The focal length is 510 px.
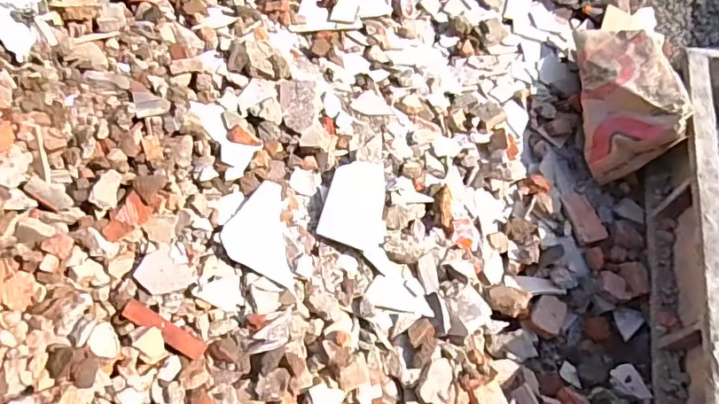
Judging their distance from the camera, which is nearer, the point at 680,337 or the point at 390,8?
the point at 680,337

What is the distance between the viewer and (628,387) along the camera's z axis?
1.71 metres

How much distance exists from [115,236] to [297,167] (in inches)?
20.27

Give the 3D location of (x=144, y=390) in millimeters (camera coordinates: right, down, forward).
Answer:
(-480, 417, 1141)

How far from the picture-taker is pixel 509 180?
194.0cm

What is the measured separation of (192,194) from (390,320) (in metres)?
0.63

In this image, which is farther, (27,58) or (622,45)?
(622,45)

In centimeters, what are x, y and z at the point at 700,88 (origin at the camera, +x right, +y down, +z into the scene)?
(123.5, -41.9, 193.7)

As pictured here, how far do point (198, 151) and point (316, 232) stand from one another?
1.230 feet

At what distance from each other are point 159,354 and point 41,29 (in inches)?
31.03

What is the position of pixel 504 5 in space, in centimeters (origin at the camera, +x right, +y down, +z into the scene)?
(64.1, -87.5, 228.5)

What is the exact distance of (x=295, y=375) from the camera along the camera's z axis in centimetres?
125.1

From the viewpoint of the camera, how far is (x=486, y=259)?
6.009ft

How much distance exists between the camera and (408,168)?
65.70 inches

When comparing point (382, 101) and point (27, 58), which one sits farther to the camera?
point (382, 101)

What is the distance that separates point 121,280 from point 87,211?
173mm

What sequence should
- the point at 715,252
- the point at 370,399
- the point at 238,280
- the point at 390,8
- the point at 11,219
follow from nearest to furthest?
the point at 11,219 < the point at 238,280 < the point at 370,399 < the point at 715,252 < the point at 390,8

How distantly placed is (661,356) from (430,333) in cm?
79.8

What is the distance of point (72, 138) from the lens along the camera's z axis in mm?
1128

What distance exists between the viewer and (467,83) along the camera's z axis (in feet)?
6.65

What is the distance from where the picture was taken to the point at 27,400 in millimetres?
1002

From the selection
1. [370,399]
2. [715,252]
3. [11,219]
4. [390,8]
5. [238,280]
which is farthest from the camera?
[390,8]

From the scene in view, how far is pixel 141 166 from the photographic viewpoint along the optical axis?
3.883 feet
